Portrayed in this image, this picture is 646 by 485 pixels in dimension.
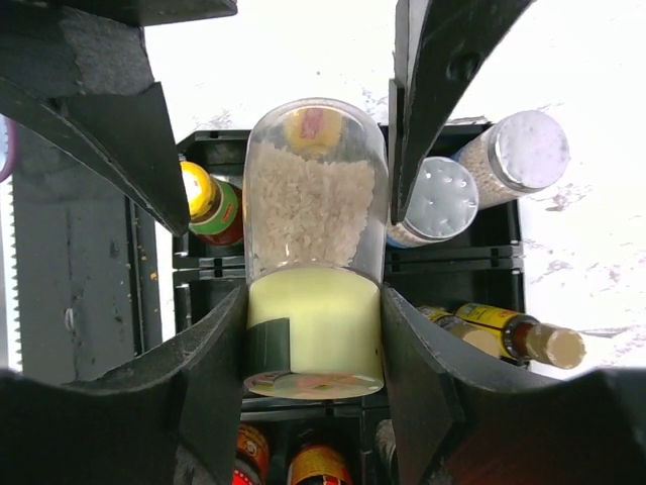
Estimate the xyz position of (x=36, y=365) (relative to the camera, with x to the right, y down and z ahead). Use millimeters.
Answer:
(-291, 125, 399)

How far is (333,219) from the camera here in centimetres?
13.5

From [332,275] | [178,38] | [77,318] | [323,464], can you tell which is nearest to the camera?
[332,275]

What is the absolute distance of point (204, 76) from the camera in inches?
16.86

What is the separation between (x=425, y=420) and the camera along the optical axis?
0.08 metres

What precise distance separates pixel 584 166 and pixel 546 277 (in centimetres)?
13.3

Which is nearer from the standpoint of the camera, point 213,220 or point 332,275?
point 332,275

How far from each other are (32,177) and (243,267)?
26.5cm

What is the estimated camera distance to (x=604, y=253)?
43.2 cm

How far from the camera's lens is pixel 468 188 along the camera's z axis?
27.0 cm

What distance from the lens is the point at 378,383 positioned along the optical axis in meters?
0.12

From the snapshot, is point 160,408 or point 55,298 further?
point 55,298

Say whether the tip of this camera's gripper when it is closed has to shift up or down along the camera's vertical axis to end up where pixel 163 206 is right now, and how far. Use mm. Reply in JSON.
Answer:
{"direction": "up", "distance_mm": 35}

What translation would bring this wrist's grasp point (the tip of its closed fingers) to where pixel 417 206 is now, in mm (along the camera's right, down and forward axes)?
(67, -46, 118)

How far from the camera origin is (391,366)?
118 millimetres

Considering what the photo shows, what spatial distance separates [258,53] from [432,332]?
417 mm

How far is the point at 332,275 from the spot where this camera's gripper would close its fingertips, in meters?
0.03

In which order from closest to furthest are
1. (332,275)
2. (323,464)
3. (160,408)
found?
(160,408) → (332,275) → (323,464)

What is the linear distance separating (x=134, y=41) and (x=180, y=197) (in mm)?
60

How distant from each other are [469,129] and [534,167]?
0.301 feet

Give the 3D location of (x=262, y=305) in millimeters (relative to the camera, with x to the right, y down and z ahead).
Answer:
(-19, 20, 126)

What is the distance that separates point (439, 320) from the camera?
0.31 m

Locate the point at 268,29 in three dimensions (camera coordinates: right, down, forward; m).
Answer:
(-0.058, -0.236, 0.434)

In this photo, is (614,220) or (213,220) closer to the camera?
(213,220)

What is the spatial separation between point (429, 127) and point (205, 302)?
0.34m

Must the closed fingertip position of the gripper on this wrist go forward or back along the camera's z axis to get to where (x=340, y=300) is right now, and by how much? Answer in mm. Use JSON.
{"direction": "back", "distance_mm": 27}

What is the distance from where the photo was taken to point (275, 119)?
0.528ft
